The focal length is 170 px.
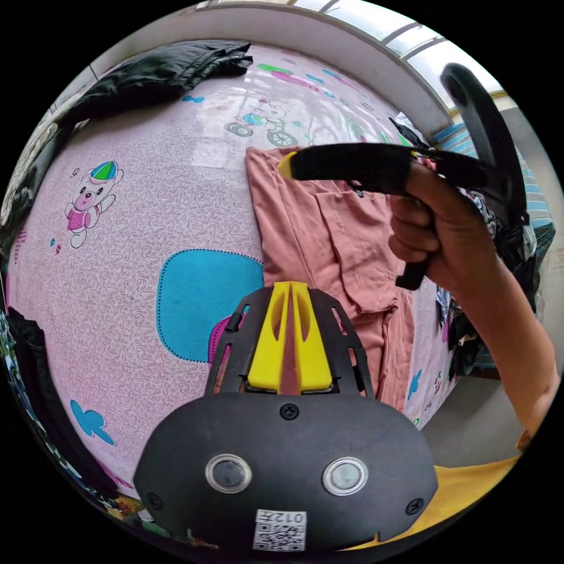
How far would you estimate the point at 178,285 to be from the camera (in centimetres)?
15.5

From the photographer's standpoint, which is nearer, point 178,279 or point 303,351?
point 303,351

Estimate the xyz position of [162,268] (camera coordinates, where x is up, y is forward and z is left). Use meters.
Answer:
(0.019, 0.149, 0.131)

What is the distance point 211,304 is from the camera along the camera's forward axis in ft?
0.547

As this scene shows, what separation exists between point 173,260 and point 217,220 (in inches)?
2.71

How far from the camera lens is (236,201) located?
185mm

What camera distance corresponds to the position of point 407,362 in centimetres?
28.9

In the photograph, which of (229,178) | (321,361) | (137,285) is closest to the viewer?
(321,361)

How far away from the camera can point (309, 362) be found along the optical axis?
6.9 cm

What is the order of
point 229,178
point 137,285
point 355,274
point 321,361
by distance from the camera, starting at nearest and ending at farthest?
point 321,361, point 137,285, point 229,178, point 355,274

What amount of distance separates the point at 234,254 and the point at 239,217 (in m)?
0.048

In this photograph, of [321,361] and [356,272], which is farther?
[356,272]

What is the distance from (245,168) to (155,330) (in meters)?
0.234

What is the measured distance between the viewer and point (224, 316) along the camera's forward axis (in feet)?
0.559

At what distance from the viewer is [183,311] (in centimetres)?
15.5

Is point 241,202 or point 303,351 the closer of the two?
point 303,351

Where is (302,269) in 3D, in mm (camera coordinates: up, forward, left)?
(21, 205, -23)

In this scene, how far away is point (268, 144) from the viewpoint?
0.209m

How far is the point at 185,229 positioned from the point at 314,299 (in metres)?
0.159

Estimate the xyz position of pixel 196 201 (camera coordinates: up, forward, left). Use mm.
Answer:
(102, 166, 105)

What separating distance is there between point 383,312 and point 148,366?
13.76 inches

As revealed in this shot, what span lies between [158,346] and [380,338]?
321mm

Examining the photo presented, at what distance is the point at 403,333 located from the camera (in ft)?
0.934
